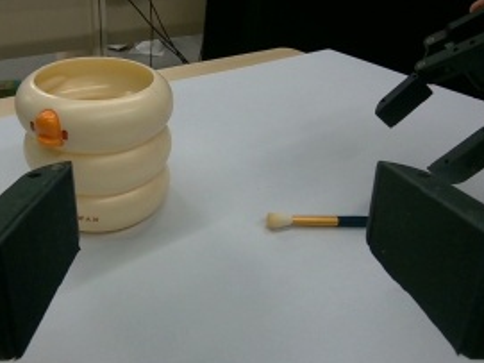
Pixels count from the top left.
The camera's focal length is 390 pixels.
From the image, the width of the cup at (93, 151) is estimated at four inches.
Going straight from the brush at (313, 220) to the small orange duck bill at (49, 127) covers eight inches.
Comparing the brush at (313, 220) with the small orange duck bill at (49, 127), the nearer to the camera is the small orange duck bill.
